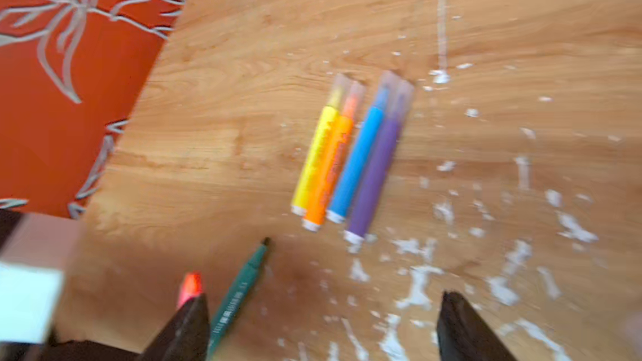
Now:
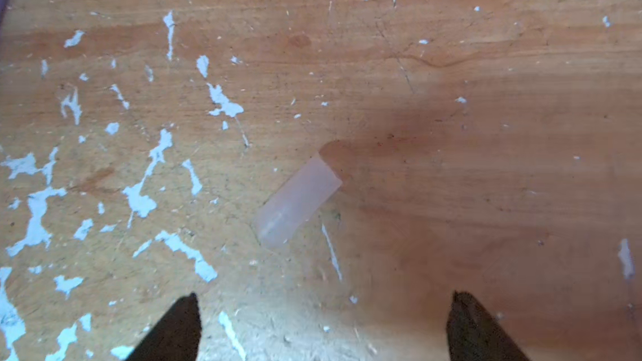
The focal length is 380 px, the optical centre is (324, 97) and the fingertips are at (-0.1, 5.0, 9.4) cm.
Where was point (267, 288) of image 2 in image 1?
out of view
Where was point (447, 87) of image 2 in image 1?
out of view
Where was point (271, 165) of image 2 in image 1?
[626, 288]
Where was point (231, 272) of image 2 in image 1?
out of view
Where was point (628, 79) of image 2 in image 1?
out of view
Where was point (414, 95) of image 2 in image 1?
out of view
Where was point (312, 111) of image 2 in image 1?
out of view
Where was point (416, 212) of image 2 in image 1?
out of view
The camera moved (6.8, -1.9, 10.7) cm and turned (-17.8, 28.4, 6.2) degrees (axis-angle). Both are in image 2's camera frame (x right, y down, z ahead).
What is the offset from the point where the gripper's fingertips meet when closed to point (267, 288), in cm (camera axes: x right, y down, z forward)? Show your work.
Same point in image 1: out of view, so can't triangulate
Depth by eye ≈ 15.2 cm
Right of the camera ≈ -2.3 cm
Down from the camera ≈ 7.2 cm
Offset = (right, down, depth) - fingertips = (-2.3, 7.2, 15.2) - (-0.1, 5.0, 9.4) = (-2.2, 2.2, 5.8) cm
Between the fingers? no
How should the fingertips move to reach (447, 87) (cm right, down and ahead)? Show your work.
Same point in image 1: out of view, so can't triangulate
Depth by eye ≈ 15.3 cm
Right of the camera = (x - centre x) · depth / focal length = (447 - 324) · 15.3 / 380 = 5.0 cm
Down from the camera = (y - centre y) · depth / focal length = (87 - 97) · 15.3 / 380 = -0.4 cm
Offset = (right, down, depth) - fingertips = (5.0, -0.4, 15.3) - (-0.1, 5.0, 9.4) = (5.1, -5.4, 5.9) cm
Between the fingers? no
